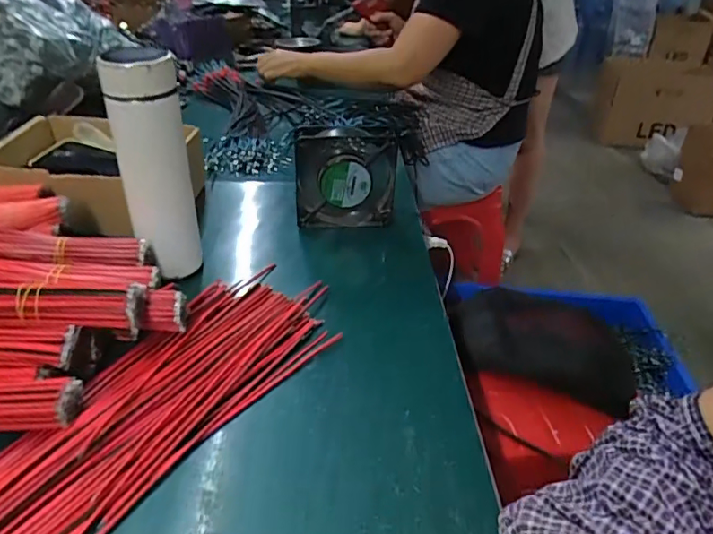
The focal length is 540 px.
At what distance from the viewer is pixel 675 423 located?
349 mm

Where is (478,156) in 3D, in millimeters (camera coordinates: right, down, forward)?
(293, -267, 1299)

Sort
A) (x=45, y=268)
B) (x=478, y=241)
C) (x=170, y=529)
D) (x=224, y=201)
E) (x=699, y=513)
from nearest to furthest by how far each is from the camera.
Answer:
(x=699, y=513), (x=170, y=529), (x=45, y=268), (x=224, y=201), (x=478, y=241)

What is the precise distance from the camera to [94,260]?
51.9cm

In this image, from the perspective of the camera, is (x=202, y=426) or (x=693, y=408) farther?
(x=202, y=426)

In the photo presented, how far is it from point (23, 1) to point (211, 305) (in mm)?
725

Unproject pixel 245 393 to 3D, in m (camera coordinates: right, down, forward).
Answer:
(-0.091, 0.104, 0.443)

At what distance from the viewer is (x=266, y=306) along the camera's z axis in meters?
0.522

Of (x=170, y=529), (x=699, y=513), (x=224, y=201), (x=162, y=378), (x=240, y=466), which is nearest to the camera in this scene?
(x=699, y=513)

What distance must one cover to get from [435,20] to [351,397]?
999mm

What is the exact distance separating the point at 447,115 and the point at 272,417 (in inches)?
38.66

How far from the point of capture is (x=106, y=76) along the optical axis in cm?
47.1

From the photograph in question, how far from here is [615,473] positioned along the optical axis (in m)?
0.327

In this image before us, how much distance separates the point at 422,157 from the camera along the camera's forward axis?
1227mm

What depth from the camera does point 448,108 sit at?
123.1 cm

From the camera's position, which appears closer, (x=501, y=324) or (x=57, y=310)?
(x=57, y=310)

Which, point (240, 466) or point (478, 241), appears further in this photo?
point (478, 241)

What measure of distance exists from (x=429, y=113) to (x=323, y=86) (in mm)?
266

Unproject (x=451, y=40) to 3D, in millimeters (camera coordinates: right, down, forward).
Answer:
(225, -536, 1270)

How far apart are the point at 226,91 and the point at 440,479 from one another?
1150 millimetres

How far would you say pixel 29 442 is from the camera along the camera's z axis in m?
0.379

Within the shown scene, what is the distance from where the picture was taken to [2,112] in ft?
2.648

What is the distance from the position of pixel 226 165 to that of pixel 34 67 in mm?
321
